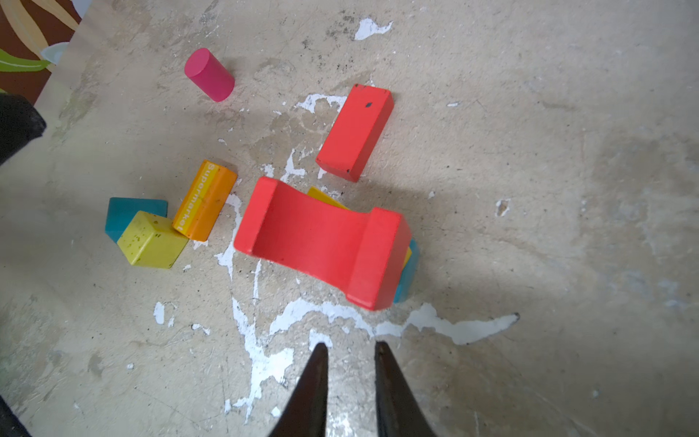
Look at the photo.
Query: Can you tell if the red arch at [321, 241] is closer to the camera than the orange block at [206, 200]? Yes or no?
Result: Yes
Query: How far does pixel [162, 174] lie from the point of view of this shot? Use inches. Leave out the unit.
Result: 9.5
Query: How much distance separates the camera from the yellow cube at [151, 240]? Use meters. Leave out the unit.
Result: 0.181
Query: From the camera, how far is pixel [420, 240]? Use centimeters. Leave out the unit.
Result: 14.5
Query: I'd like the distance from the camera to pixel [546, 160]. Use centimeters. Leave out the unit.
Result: 13.4
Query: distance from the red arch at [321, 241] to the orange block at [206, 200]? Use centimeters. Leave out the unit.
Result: 14.0
